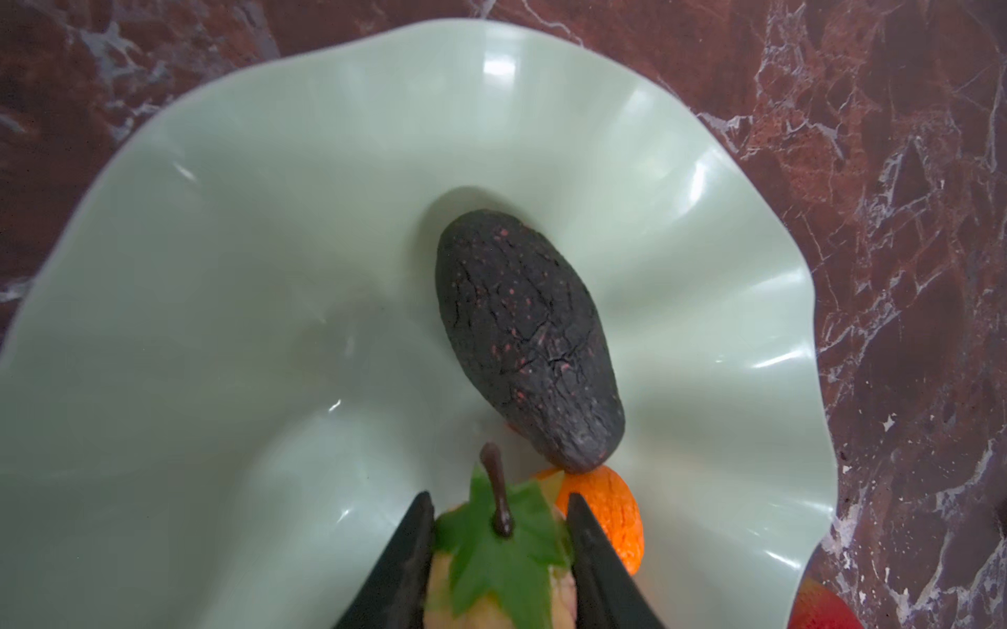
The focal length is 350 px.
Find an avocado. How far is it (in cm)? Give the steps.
Location: (519, 313)
Endpoints: (469, 212), (591, 469)
Size in pixels = √((591 − 469)² + (469 − 212)²) = 284 px
True size ≈ 8.7 cm
Depth = focal length × true size / size in pixels = 350 × 8.7 / 284 = 10.7 cm
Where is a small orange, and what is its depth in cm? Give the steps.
Location: (606, 494)
Endpoints: (567, 473), (644, 541)
Size in pixels = √((644 − 567)² + (541 − 473)²) = 103 px
True size ≈ 3.4 cm
Depth = focal length × true size / size in pixels = 350 × 3.4 / 103 = 11.6 cm
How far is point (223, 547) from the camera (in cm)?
9.6
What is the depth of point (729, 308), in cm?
12.7
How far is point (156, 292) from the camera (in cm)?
7.5
